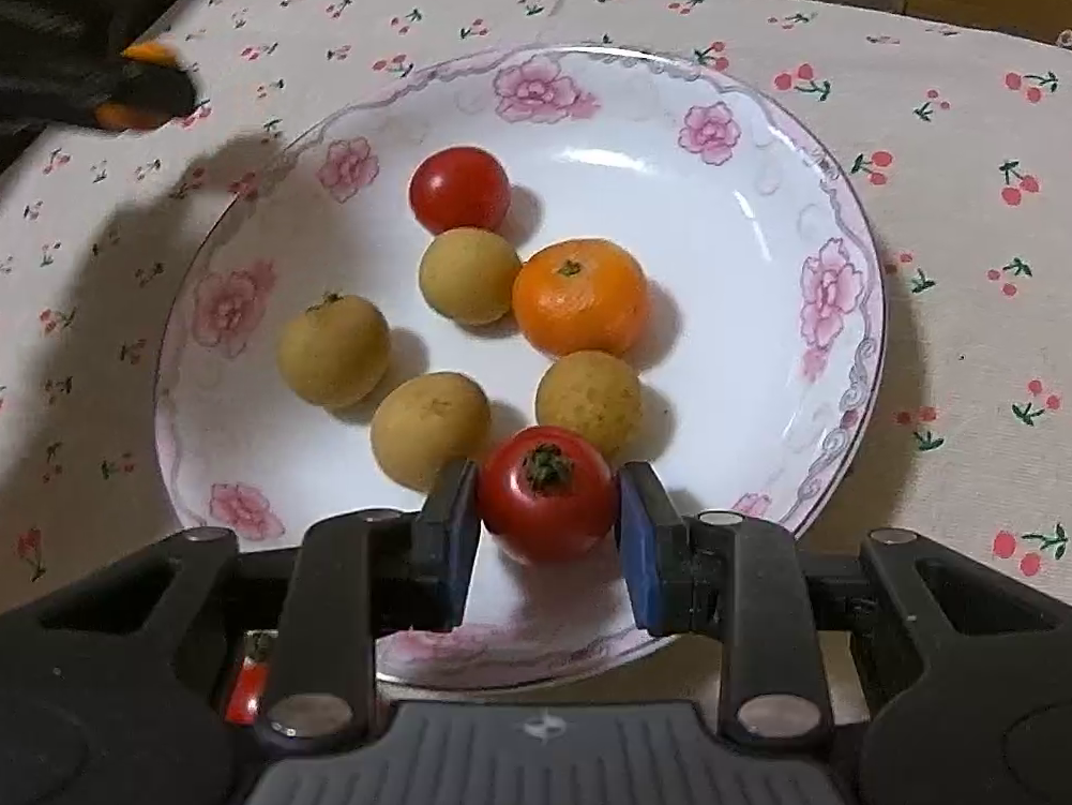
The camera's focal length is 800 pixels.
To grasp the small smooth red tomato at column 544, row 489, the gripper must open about 1.0 in.
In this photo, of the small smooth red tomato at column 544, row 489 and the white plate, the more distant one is the white plate.
